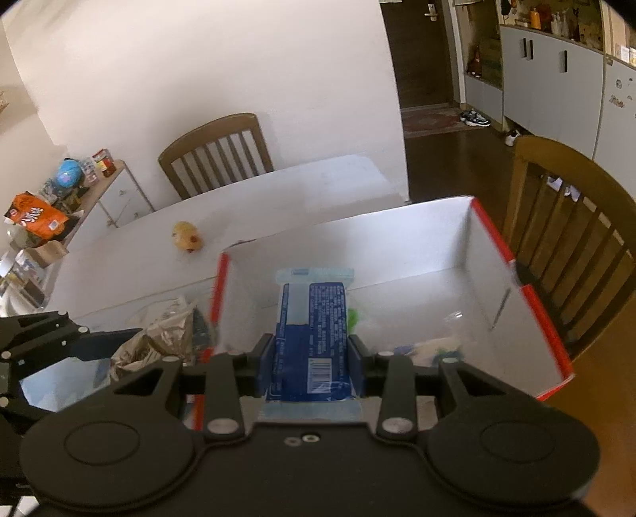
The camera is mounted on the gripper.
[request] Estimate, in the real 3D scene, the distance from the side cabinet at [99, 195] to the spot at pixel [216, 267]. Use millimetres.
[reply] 871 mm.
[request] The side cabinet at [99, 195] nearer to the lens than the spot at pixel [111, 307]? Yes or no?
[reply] No.
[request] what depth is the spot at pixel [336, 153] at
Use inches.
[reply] 49.7 in.
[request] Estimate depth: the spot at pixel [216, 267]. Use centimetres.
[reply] 45.5 cm.
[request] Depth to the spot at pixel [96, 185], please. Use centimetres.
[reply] 101.2 cm.
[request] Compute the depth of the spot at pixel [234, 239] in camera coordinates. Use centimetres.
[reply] 49.1 cm.
